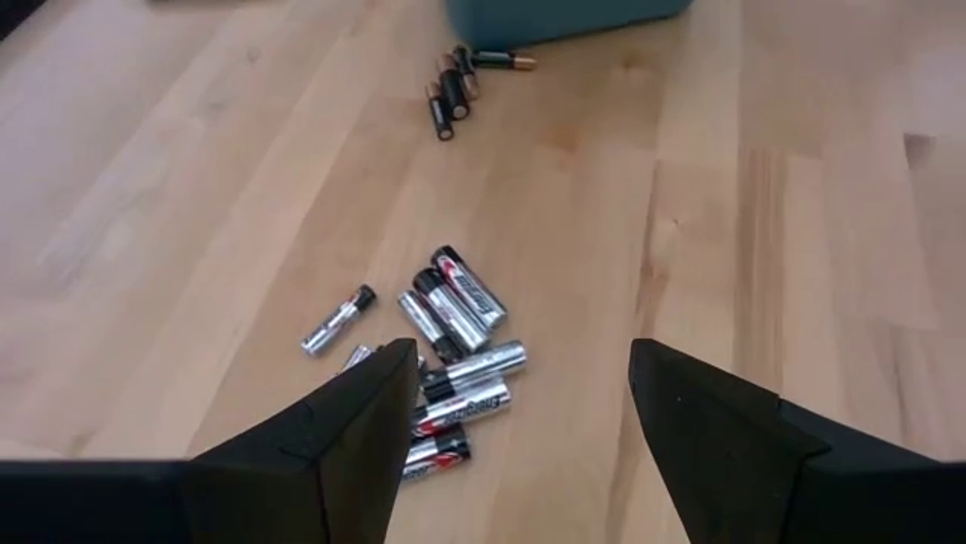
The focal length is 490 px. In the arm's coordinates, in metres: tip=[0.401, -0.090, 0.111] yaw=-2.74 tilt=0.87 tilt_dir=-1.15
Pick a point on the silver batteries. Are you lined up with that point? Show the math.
Silver batteries: pixel (447, 345)
Spot straight below the gripper: (516, 459)
Offset right in the picture ≈ -0.031 m
Offset up in the picture ≈ 0.051 m
Picture right, in the arm's axes = (cos(yaw), sin(yaw)) = (cos(-2.74), sin(-2.74)) = (-0.920, -0.391)
Picture up, in the arm's axes = (-sin(yaw), cos(yaw)) = (0.391, -0.920)
Move = offset right × picture right + offset up × picture up = -0.031 × (-0.920, -0.391) + 0.051 × (0.391, -0.920) = (0.048, -0.035) m
New position = tip + move = (0.401, -0.090) + (0.048, -0.035) = (0.449, -0.125) m
Distance to move = √(0.048² + (-0.035)²) = 0.059 m
Lined up (within 0.02 m)? 0.059 ≥ 0.02, so no
